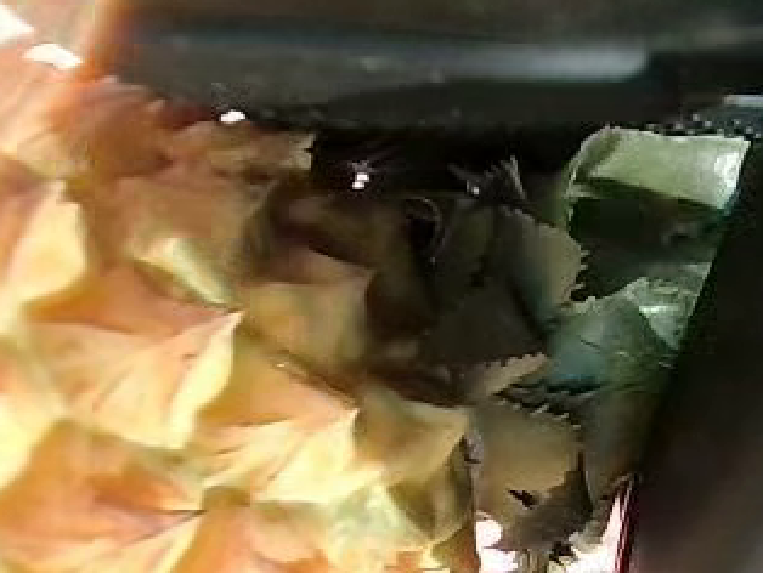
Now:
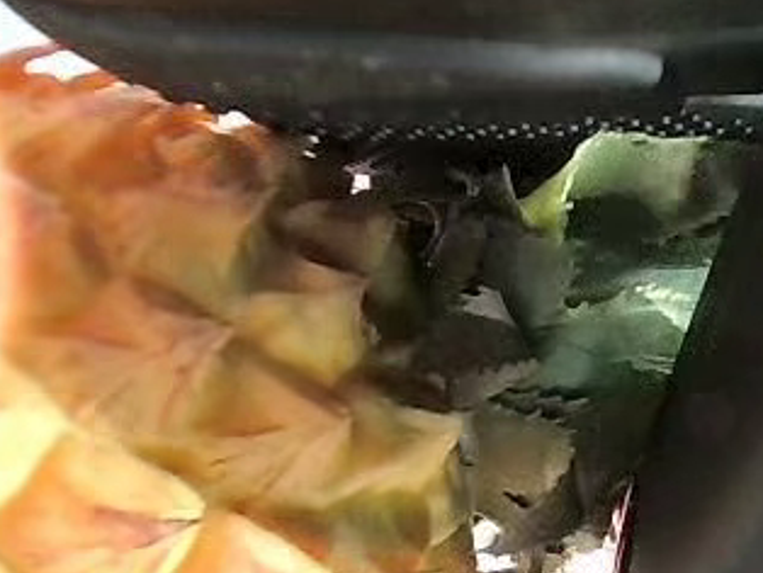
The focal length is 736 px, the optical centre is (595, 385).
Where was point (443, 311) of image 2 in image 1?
moved
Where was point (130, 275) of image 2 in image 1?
moved
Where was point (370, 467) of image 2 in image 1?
moved
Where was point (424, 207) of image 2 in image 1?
moved
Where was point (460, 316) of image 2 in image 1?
moved
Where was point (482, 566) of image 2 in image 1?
on the gripper
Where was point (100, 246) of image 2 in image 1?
moved
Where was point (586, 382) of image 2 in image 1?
moved
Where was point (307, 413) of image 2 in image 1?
moved
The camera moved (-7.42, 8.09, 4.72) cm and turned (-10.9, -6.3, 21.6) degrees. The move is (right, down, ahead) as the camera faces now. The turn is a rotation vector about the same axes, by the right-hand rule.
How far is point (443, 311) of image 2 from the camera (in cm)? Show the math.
Same point in image 1: it moved, so can't triangulate
Estimated depth ≈ 8.2 cm
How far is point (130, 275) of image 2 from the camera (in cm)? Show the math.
Same point in image 1: it moved, so can't triangulate
Estimated depth ≈ 7.1 cm
